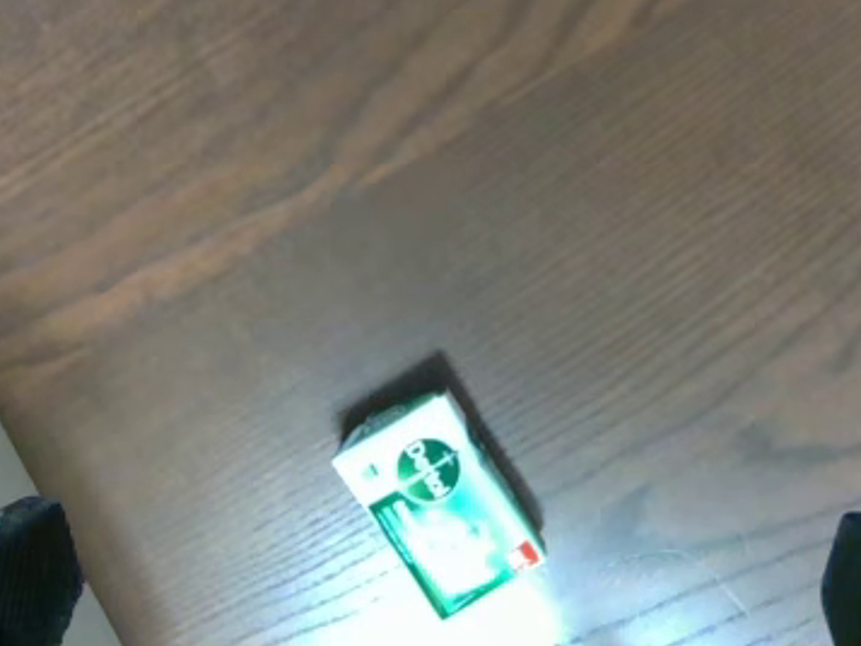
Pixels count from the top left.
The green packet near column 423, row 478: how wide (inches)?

2.1

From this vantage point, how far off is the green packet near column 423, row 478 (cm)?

32.8

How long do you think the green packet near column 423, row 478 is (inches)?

3.5

